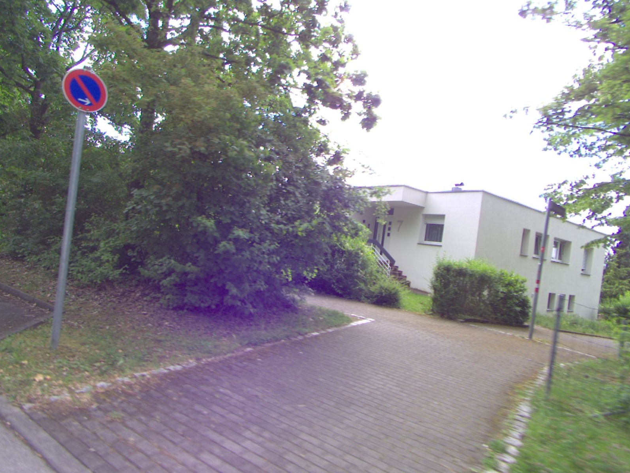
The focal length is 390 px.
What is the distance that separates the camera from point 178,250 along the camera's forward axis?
632 centimetres

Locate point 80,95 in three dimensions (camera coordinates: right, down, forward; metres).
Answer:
(-2.40, -1.39, 3.97)

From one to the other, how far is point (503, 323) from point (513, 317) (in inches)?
22.0

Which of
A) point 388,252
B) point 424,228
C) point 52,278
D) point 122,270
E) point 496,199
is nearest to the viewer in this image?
point 52,278

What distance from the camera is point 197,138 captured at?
5.23 metres

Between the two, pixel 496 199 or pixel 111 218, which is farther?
pixel 496 199

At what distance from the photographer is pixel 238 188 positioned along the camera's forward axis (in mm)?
5500

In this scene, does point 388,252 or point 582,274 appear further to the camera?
point 582,274

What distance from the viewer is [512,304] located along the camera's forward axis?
34.7 ft

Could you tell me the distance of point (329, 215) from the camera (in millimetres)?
7174

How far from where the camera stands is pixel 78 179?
27.6 feet

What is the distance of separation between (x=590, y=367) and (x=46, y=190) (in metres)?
10.8

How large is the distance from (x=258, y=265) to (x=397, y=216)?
42.6ft

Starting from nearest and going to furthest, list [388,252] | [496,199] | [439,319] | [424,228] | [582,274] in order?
[439,319], [496,199], [424,228], [388,252], [582,274]

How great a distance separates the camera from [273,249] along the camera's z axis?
19.6ft

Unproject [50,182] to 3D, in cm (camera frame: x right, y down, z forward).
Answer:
(-568, -111, 828)

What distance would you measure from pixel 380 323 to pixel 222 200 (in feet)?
13.5

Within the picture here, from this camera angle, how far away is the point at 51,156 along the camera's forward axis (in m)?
9.68

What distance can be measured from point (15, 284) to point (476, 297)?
33.3 ft

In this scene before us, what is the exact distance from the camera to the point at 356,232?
8006 millimetres

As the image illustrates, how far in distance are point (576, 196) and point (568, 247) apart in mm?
9410

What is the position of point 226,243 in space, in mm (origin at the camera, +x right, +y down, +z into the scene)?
(-1268, 96, 5544)
